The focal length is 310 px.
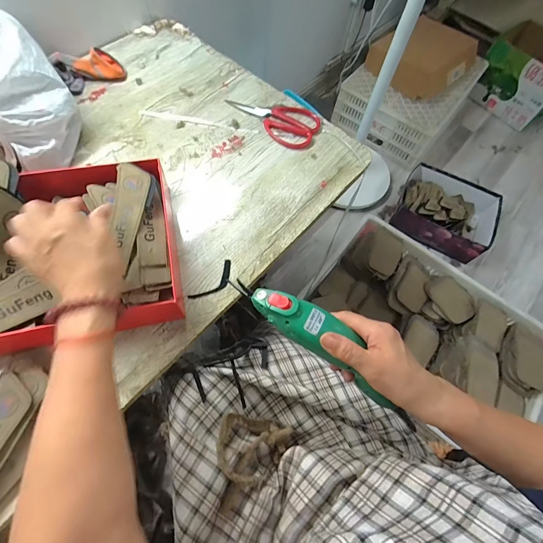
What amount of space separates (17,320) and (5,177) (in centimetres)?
17.3

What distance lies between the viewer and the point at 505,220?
49.23 inches

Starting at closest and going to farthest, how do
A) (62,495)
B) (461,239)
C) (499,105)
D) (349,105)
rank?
(62,495)
(461,239)
(349,105)
(499,105)

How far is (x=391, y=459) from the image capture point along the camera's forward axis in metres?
0.30

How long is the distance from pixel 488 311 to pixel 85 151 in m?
0.99

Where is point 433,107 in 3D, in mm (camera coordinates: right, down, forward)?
(658, -667, 1252)

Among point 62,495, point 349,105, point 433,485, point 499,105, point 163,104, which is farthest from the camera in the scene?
point 499,105

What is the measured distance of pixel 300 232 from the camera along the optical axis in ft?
1.62

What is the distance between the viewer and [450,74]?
127.0 cm

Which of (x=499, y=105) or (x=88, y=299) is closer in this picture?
(x=88, y=299)

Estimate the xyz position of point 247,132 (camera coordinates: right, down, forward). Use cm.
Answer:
(-4.5, -26.5, 58.8)

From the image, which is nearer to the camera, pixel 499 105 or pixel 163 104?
pixel 163 104

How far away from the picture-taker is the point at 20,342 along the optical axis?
0.40 m

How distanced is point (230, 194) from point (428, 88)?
122.9 cm

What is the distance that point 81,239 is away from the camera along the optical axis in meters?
0.29

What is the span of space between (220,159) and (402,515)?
1.765 ft

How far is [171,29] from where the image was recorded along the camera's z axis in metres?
0.72

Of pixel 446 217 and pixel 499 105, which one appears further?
pixel 499 105

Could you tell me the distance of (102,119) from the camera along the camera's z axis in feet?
1.90

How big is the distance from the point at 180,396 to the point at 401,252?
2.426 feet

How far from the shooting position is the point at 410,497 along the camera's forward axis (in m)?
0.25

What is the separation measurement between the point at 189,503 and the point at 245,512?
2.61 inches

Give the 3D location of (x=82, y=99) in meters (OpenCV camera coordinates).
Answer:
(-0.373, -0.339, 0.606)
